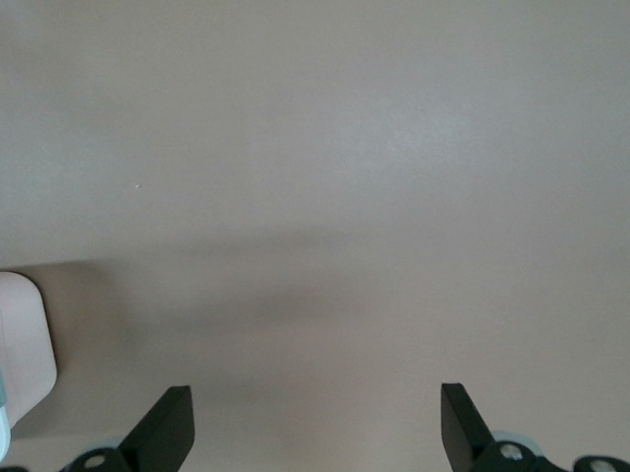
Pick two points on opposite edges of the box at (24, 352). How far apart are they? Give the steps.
Physical span ≈ 18.6 cm
Edges: (8, 271), (35, 404)
Apparent span = √((35 - 8)² + (404 - 271)²) = 136 px
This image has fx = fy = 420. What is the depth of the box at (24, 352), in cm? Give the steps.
Depth = focal length · physical span / apparent span = 420 · 18.6 / 136 = 57.4 cm
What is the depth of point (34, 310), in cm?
57.8
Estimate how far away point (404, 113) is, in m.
0.575
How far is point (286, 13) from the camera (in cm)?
55.4
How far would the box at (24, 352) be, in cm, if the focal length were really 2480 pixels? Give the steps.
Depth = focal length · physical span / apparent span = 2480 · 18.6 / 136 = 339.2 cm
